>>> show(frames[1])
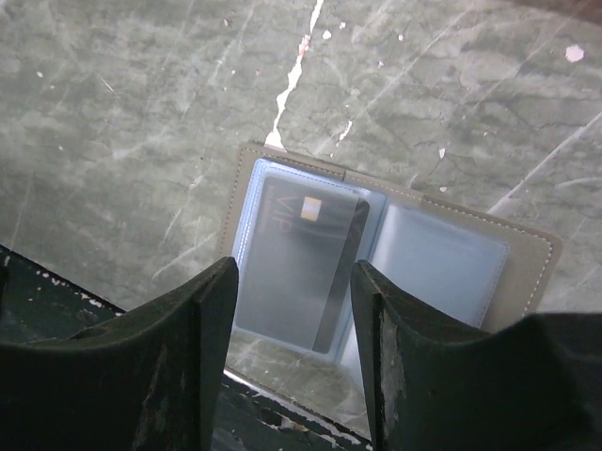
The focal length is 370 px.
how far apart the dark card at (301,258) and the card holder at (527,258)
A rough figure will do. 11 centimetres
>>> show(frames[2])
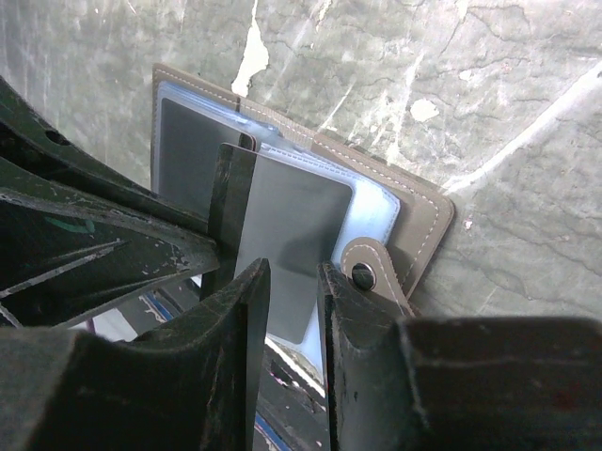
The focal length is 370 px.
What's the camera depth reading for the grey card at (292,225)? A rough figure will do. 14 centimetres
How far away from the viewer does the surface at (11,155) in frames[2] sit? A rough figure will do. 14 centimetres
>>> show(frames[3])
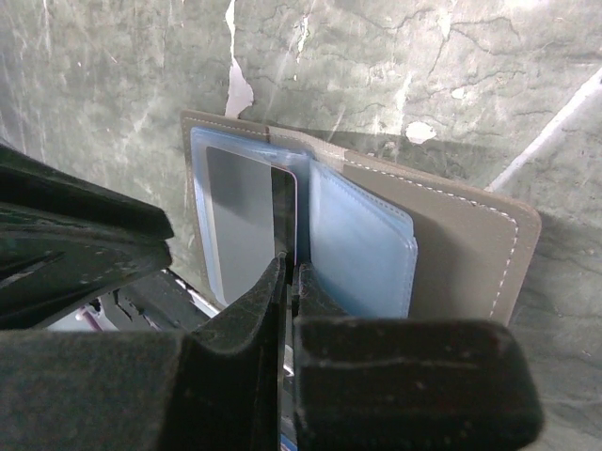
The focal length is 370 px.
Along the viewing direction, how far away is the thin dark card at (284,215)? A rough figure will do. 14 centimetres
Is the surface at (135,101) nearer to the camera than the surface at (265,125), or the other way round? the surface at (265,125)
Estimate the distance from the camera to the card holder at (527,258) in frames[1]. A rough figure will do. 18 centimetres
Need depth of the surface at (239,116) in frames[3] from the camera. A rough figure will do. 16 centimetres
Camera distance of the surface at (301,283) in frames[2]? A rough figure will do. 15 centimetres
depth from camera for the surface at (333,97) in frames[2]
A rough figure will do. 14 centimetres
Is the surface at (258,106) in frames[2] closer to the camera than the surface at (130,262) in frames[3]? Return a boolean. false
